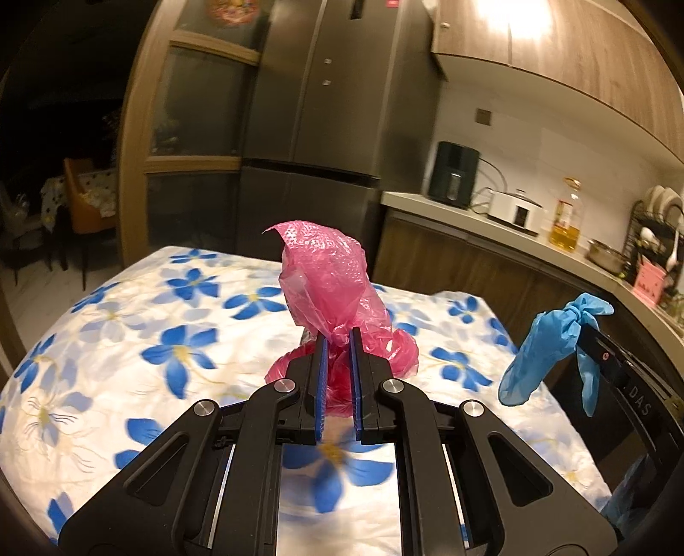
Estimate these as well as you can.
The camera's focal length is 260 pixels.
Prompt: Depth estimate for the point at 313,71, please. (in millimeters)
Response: 808 mm

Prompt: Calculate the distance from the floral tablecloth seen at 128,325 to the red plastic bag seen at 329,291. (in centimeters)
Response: 29.7 cm

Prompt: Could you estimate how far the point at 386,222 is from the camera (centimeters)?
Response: 98.1 cm

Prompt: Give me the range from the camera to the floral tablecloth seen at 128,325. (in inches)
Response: 9.7 in

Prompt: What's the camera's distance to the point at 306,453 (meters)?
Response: 0.181 m

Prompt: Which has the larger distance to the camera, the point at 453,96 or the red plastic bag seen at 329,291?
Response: the point at 453,96

